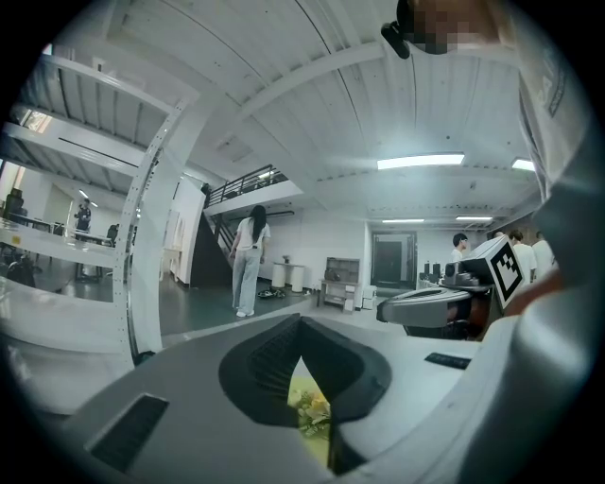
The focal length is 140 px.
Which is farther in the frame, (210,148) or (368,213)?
(210,148)

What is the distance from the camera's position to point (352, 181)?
2842 millimetres

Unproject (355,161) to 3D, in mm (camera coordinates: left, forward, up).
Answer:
(-919, 2199, 1390)

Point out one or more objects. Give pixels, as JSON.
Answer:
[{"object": "flowers", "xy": [311, 409]}]

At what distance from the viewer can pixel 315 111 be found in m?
1.38

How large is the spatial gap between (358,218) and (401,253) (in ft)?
10.72

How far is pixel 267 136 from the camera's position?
5.842 feet

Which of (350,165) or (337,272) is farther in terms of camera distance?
(337,272)

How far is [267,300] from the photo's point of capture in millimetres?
2730

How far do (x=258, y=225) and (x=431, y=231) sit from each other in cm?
612.0

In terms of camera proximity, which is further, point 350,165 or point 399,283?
point 399,283

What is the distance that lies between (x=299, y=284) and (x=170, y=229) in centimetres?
422.6

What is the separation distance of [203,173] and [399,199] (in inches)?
337.48

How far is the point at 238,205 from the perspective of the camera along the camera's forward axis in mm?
4391

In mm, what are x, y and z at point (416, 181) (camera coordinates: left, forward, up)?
(-2300, 2315, 1222)

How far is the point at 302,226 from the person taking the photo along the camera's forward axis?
4.47 meters

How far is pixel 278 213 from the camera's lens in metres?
4.42

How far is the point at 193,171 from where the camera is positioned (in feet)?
18.97
